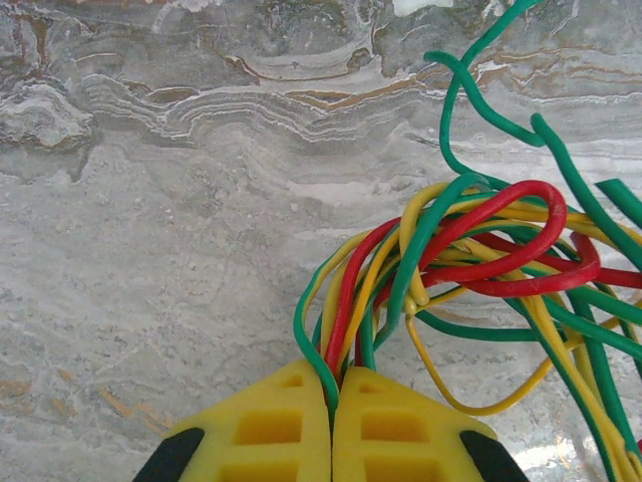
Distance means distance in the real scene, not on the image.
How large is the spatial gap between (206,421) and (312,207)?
7.7 centimetres

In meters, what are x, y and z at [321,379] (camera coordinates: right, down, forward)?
(-0.001, 0.029, 0.083)

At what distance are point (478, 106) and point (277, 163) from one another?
0.070m

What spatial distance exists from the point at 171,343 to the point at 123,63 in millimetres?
96

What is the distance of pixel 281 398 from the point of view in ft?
0.239

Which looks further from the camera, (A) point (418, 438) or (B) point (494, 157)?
(B) point (494, 157)

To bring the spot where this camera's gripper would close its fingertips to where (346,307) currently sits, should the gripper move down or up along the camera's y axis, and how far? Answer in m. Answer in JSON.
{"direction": "up", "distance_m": 0.021}

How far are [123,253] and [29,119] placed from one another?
57 mm

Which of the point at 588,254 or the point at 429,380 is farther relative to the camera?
the point at 429,380

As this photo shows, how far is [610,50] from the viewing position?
0.451 ft

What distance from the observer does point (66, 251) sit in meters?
0.126

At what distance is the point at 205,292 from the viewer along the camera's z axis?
124 millimetres

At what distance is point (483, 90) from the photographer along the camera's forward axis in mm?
135

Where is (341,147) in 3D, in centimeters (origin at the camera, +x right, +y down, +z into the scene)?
(0.5, -3.1, 13.1)

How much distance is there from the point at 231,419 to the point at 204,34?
126 millimetres

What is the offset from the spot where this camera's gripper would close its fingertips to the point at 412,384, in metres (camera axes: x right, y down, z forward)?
(0.026, 0.009, 0.029)

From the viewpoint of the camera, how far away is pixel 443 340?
0.405ft

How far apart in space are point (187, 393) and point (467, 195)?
99 millimetres

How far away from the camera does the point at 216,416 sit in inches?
2.67

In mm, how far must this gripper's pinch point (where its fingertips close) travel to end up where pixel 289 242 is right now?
50

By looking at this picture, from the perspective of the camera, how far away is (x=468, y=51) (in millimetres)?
136

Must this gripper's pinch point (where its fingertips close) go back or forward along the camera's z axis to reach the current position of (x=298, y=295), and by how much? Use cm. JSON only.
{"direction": "forward", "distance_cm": 3.2}

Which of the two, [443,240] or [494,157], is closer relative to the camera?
[443,240]

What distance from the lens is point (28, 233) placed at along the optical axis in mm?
126

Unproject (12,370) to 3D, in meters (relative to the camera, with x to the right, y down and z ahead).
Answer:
(-0.097, 0.040, 0.120)
